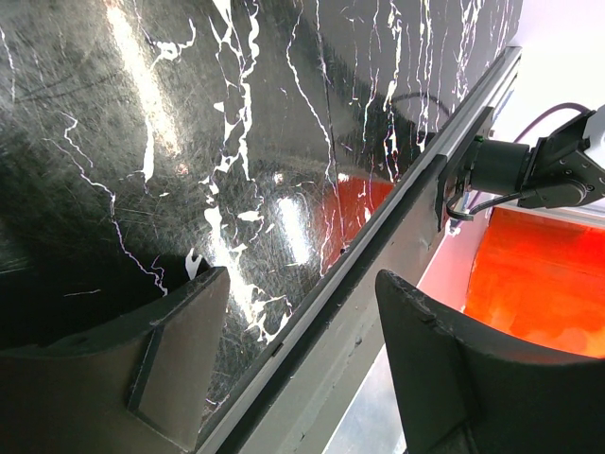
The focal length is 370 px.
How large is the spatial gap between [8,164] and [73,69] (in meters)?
0.03

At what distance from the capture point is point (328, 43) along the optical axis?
17.2cm

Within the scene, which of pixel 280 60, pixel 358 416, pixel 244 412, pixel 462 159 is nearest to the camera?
pixel 280 60

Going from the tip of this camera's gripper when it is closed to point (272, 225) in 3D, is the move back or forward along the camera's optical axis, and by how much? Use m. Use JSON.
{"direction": "forward", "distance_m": 0.024}

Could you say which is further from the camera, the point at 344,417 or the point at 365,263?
the point at 344,417

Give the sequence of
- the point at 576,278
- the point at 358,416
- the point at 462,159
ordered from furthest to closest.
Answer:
the point at 576,278 > the point at 462,159 > the point at 358,416

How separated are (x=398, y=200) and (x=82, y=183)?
0.844 feet

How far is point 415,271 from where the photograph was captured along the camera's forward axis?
399 millimetres

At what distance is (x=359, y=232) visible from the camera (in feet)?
0.85

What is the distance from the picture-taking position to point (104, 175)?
0.10m

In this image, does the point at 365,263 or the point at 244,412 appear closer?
the point at 244,412

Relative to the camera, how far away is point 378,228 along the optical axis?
0.29m

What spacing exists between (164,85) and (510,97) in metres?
0.69

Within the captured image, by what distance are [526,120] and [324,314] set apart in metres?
0.64

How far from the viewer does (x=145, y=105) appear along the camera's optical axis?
0.11 m

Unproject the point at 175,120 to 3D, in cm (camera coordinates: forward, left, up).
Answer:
(11.7, 4.1, 3.5)

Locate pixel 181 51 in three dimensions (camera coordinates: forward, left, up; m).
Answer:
(0.112, 0.037, 0.055)

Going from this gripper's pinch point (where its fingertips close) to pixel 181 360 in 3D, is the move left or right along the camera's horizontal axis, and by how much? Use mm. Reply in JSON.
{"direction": "left", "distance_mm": 31}

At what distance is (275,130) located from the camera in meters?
0.16

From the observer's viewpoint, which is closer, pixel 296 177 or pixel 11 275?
pixel 11 275

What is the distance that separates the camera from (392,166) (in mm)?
279

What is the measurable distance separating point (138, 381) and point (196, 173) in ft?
0.25

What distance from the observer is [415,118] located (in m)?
0.29

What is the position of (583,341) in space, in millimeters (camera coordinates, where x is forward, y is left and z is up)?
(684, -526, -209)

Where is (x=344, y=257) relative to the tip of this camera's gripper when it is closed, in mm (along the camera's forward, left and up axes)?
(102, -30, 1)

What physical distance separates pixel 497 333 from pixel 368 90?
0.555ft

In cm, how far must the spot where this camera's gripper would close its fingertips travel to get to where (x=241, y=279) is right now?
3.1
